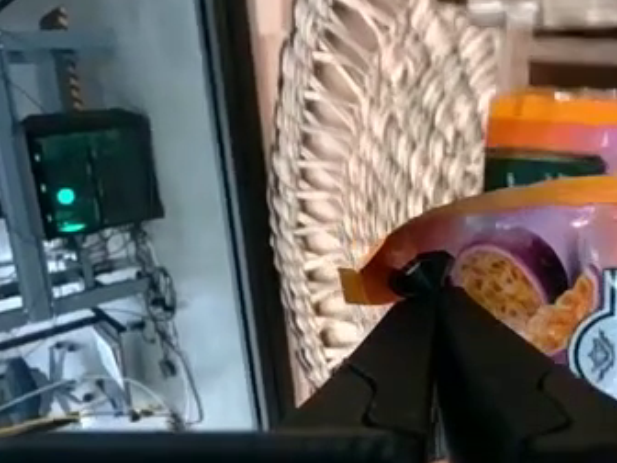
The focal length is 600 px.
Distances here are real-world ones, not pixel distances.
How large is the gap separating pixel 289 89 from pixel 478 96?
0.111 metres

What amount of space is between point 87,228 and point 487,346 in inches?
100.82

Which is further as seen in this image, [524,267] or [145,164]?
[145,164]

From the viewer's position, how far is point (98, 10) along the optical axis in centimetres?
269.9

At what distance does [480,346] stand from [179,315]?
2.721m

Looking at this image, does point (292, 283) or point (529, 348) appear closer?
point (529, 348)

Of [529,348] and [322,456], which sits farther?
[529,348]

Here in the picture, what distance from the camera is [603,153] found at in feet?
0.356

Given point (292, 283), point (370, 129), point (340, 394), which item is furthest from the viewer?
point (292, 283)

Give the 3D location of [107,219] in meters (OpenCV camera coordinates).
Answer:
(-0.798, -0.050, 2.509)

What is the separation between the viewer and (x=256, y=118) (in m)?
0.316

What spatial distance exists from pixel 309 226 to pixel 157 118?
229.0 cm

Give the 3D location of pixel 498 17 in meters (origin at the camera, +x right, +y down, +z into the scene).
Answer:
(0.034, -0.039, 0.103)

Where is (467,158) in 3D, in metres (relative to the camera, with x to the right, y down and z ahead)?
(0.056, -0.025, 0.204)

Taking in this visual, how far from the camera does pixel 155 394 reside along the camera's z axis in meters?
3.063

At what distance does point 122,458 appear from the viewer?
0.121ft

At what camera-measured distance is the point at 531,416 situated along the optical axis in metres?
0.060

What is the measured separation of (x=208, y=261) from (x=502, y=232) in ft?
7.561

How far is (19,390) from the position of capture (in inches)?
138.88

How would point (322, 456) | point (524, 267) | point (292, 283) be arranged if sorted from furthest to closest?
point (292, 283)
point (524, 267)
point (322, 456)

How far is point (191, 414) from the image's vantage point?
9.257 feet

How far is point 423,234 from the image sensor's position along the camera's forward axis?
0.097 metres

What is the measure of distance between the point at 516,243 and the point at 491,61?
10.9cm
